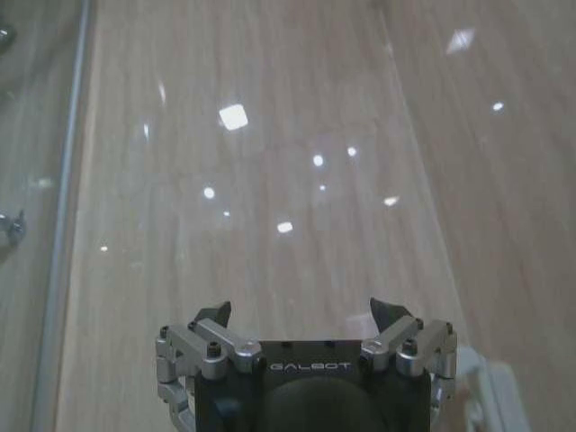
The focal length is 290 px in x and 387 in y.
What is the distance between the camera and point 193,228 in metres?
0.824

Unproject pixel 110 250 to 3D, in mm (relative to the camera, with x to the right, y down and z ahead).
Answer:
(-549, 59, 855)

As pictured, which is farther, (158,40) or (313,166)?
(158,40)

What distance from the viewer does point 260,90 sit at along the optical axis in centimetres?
91.1

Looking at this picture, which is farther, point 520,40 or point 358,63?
point 358,63

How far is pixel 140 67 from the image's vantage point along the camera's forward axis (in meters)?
1.036

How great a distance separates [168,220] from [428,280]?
0.709 metres

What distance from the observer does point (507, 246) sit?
42.1 centimetres

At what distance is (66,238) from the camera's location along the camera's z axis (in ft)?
2.888

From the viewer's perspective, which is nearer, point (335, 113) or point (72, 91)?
point (335, 113)

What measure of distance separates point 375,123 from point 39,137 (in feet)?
3.716

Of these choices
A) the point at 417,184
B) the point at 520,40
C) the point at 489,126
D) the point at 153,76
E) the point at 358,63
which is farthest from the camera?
the point at 153,76

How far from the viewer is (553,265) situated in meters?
0.337

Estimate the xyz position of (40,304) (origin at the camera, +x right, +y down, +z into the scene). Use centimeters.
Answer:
(-70.8, 16.7, 79.3)

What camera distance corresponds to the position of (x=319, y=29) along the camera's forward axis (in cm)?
93.1

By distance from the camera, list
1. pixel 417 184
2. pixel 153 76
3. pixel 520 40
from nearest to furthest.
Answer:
pixel 520 40 → pixel 417 184 → pixel 153 76

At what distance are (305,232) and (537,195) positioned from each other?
0.487 meters

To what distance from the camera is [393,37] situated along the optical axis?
0.837m

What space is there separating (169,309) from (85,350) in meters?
0.249

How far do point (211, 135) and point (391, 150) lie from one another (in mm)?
535

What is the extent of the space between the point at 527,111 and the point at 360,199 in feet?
1.388

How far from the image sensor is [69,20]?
1.143 m

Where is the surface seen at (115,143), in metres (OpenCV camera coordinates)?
(-0.604, -0.206, 0.968)
